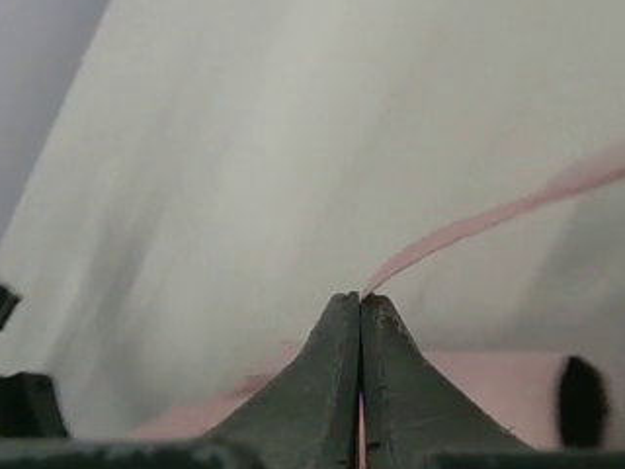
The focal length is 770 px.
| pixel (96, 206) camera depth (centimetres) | 58.9 |
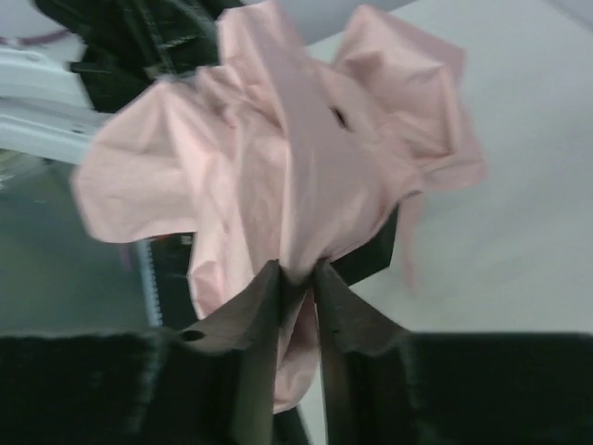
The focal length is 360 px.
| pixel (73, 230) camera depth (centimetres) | 66.8 |
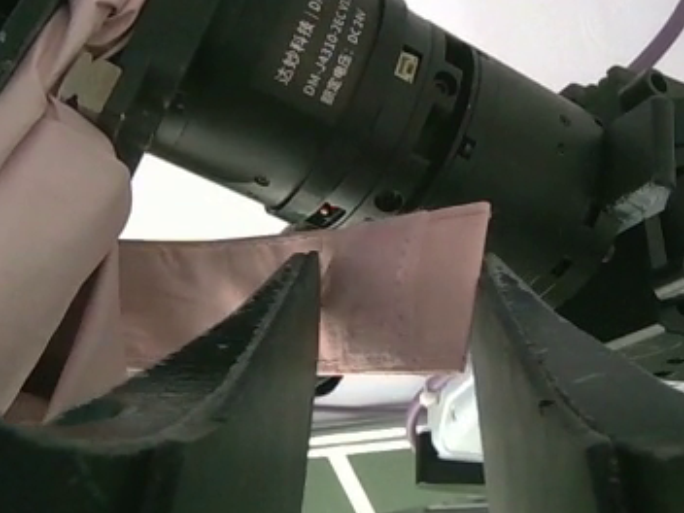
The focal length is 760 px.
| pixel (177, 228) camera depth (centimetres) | 88.3 |
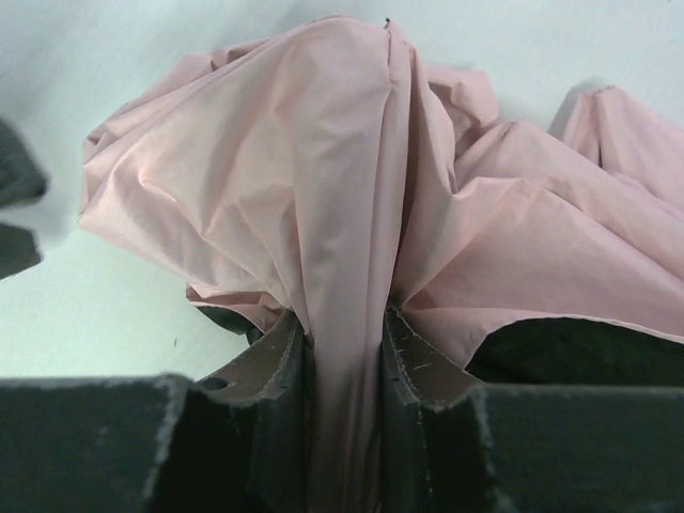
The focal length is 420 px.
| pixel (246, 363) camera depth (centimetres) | 8.8 |
